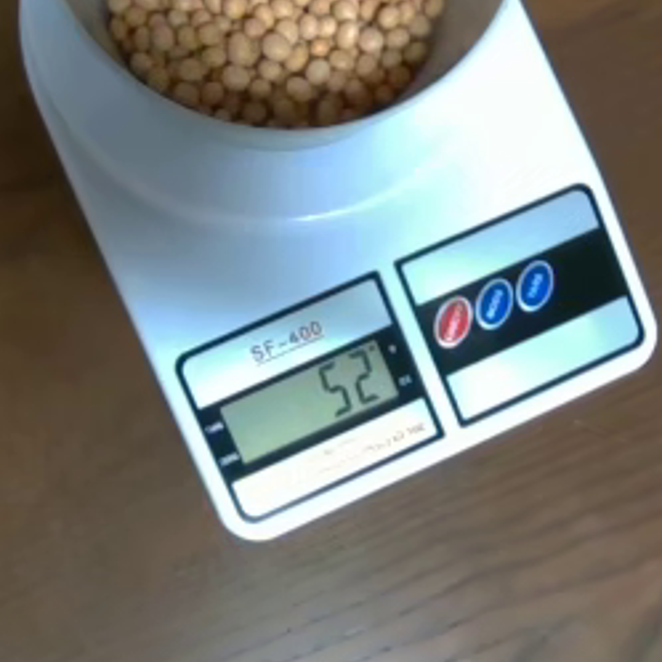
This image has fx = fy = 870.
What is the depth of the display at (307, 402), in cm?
26.5
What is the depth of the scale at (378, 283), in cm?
27.2
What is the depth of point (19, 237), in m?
0.276
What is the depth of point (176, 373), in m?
0.256
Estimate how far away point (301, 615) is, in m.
0.276
